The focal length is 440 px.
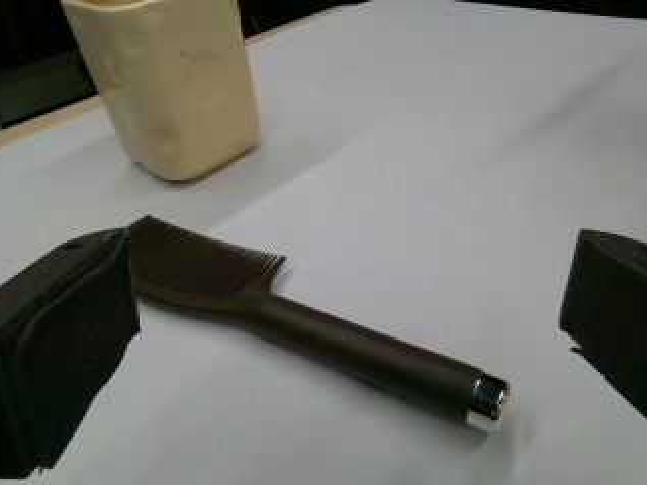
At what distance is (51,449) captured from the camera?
64 mm

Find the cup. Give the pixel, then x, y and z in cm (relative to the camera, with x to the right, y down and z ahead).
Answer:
(166,81), at (-8.7, -8.9, 24.2)

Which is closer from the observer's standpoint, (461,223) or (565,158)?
(461,223)

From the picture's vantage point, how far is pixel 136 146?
0.945 feet

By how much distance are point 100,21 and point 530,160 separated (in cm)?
26.0

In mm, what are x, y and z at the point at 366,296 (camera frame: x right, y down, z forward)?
(20, 25, 205)

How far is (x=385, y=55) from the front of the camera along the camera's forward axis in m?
0.444

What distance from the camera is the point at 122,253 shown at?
0.086 meters

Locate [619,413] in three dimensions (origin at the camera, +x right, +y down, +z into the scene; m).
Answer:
(0.105, 0.060, 0.155)

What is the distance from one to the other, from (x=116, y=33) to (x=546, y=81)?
326 mm

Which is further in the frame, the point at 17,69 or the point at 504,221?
the point at 17,69

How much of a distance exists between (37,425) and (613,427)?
17.1 centimetres

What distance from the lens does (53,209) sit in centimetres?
28.2

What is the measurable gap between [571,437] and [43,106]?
1823 mm

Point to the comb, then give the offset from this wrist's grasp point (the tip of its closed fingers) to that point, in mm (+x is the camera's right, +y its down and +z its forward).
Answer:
(324,334), offset (-8, 34, 60)

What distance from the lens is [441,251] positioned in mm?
224

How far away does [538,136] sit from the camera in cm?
30.0

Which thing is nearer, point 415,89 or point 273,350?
point 273,350

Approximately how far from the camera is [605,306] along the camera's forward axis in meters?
0.081
